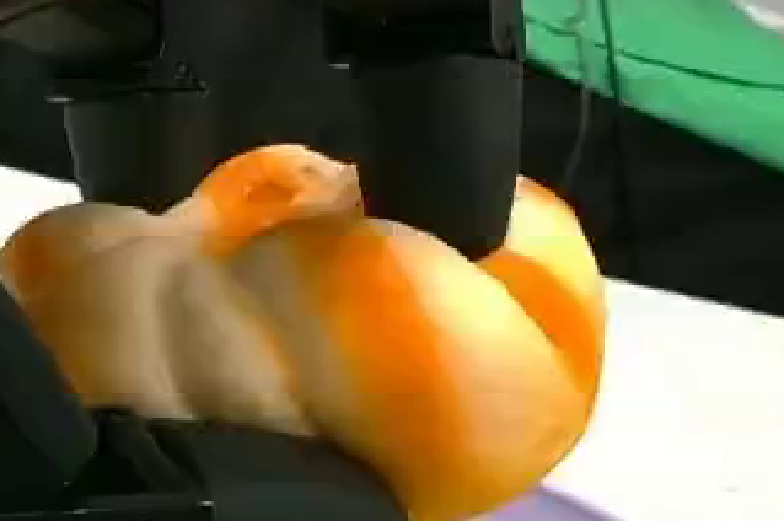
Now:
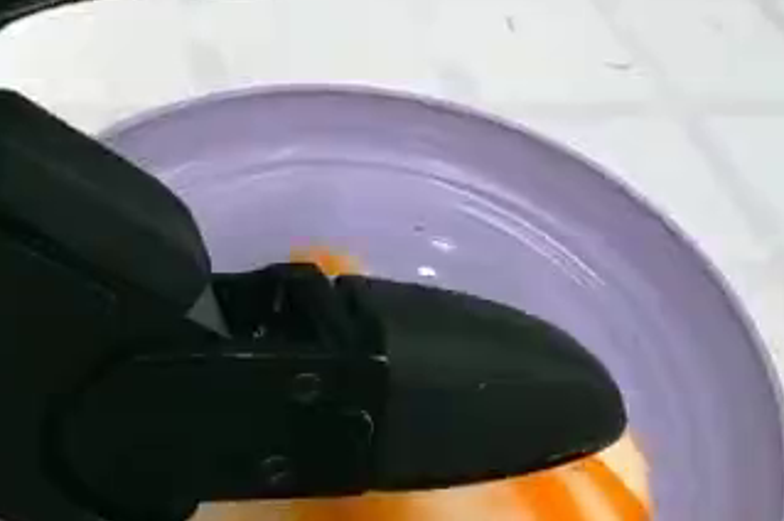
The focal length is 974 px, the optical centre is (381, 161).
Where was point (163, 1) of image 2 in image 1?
hidden
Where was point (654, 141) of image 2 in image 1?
out of view
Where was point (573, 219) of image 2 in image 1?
out of view
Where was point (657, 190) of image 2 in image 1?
out of view
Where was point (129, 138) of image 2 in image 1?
hidden
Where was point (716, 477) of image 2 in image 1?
out of view
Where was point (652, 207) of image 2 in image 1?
out of view
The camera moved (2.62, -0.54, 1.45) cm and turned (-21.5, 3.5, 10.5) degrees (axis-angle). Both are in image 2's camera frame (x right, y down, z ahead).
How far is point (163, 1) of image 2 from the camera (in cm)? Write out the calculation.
Match in image 1: hidden, so can't triangulate
Depth ≈ 38.8 cm
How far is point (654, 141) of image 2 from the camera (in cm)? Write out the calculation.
Match in image 1: out of view, so can't triangulate
Depth ≈ 36.8 cm
